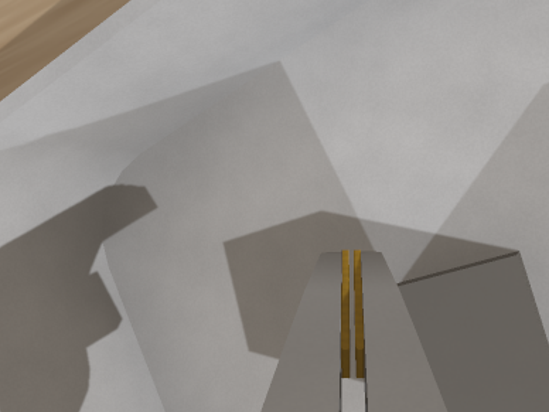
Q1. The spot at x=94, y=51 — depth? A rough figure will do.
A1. 156 millimetres

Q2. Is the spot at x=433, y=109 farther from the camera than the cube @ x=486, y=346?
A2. yes

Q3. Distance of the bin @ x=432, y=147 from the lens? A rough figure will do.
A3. 173 millimetres

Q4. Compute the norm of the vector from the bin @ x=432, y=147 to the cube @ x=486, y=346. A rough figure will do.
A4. 70 millimetres

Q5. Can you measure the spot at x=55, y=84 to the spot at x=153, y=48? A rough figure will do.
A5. 29 millimetres

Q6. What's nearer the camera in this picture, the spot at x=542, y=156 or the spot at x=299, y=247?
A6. the spot at x=542, y=156

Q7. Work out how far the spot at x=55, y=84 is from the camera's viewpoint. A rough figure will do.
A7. 163 millimetres

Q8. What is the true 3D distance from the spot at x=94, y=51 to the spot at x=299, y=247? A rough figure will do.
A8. 88 millimetres

